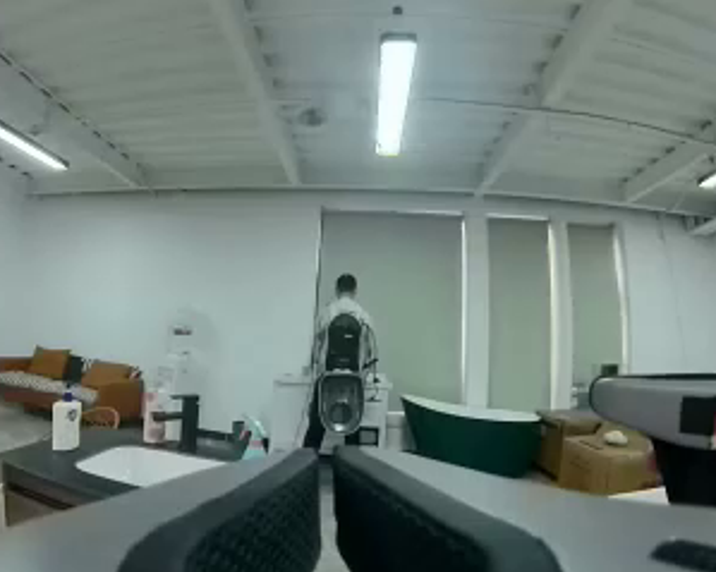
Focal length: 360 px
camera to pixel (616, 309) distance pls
Roughly 3.65 meters from the viewpoint.
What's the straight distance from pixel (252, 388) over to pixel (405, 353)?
It's about 1.55 meters.
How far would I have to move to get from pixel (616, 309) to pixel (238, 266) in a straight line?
About 4.13 meters.
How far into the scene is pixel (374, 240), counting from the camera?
I'd estimate 3.73 meters.
